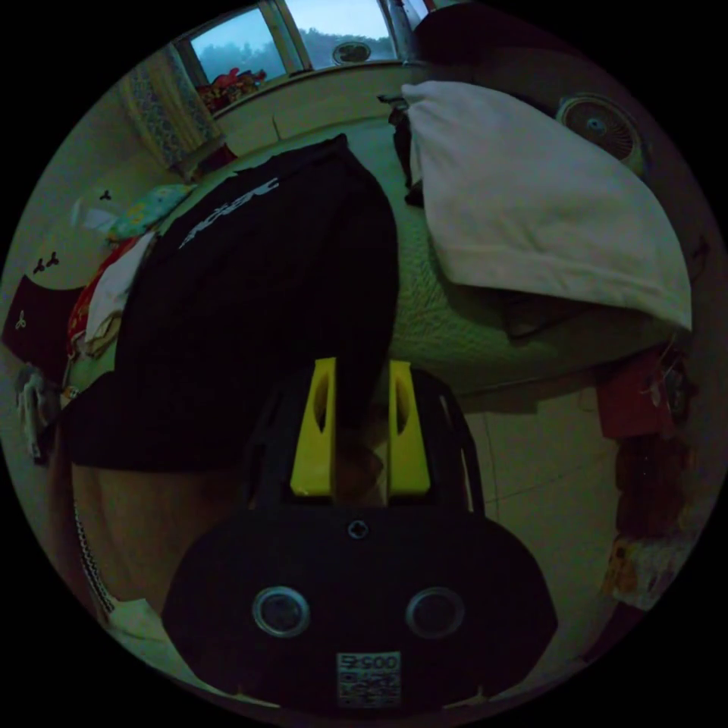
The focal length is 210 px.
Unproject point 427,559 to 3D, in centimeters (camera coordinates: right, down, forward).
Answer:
(1.5, 4.5, 3.8)

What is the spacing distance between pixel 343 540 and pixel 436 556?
0.023 metres

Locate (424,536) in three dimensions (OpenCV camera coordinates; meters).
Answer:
(0.014, 0.041, 0.043)

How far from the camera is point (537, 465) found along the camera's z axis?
0.650m

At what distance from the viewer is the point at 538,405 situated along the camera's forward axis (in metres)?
0.700

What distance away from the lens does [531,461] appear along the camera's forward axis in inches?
25.99

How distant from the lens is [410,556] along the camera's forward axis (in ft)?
0.129

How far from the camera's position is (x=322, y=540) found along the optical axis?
0.139 ft

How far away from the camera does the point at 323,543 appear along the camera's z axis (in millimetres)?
42

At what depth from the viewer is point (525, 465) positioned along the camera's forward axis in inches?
26.12

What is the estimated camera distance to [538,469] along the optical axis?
644 mm

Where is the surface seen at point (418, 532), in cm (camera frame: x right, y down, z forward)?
(1.3, 4.1, 4.4)

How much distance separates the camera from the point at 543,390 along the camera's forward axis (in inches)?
27.79
